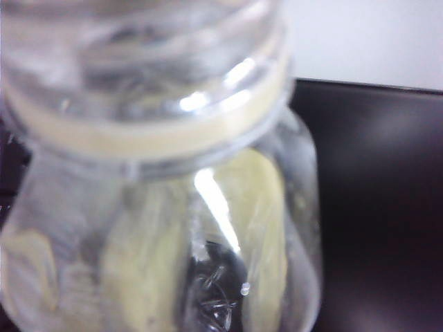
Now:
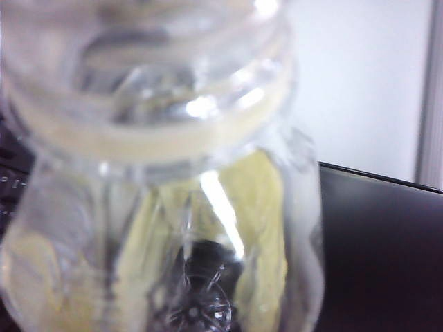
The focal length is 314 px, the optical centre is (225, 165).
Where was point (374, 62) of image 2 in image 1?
out of view
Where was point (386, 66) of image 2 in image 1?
out of view
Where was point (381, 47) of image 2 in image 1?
out of view
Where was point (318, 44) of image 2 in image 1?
out of view
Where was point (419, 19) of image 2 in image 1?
out of view
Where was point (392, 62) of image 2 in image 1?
out of view
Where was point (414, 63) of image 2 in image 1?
out of view
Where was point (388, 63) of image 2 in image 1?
out of view
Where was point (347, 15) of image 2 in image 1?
out of view
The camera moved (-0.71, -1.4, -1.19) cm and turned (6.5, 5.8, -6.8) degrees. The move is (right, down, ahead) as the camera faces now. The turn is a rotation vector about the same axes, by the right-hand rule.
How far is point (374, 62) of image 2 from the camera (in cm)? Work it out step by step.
Match in image 1: out of view, so can't triangulate
Depth by eye ~ 37.0 cm
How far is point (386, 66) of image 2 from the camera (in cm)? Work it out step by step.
Match in image 1: out of view, so can't triangulate
Depth by eye ~ 36.8 cm
